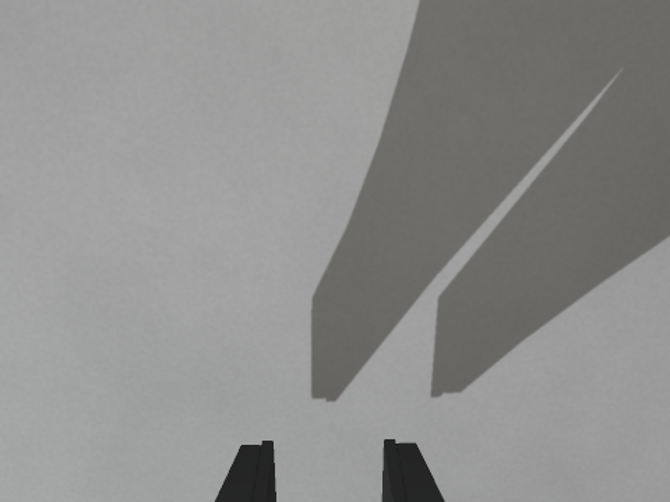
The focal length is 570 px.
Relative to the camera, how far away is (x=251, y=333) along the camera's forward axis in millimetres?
90

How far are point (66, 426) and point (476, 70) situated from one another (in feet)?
0.279

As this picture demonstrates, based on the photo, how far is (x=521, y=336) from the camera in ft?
0.302

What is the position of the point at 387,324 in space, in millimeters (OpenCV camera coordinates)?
(8, 12, 90)

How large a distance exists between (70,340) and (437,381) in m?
0.059

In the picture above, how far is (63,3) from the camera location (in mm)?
74

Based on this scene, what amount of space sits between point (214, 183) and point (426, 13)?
0.038 m

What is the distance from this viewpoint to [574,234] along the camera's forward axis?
0.087 m

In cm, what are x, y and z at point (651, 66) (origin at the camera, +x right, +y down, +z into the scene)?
(4.4, -2.6, 8.0)

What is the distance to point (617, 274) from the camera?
0.293ft

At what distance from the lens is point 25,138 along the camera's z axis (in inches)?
3.12

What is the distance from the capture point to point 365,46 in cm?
7.8

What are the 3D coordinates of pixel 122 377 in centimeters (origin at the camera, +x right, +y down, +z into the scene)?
(-3.4, 2.0, 9.1)

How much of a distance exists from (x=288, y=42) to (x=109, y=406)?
64mm

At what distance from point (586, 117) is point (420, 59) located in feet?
0.084

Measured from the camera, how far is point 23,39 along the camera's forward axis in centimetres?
7.5

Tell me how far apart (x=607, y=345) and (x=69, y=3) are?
0.310ft

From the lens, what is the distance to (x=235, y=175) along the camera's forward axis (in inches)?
3.23
